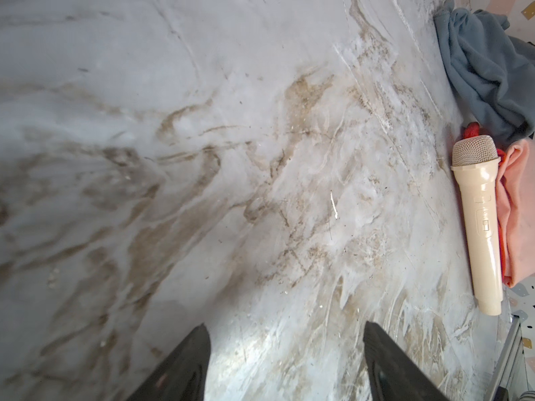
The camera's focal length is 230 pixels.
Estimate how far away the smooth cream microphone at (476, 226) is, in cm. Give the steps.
True size ≈ 22.4 cm
Endpoints: (474, 137), (479, 307)
Size in pixels = √((479 − 474)² + (307 − 137)²) = 170 px
Depth = focal length × true size ÷ size in pixels = 230 × 22.4 ÷ 170 = 30.3 cm
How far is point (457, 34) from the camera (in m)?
0.319
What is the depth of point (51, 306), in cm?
7.5
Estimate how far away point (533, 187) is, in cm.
35.5
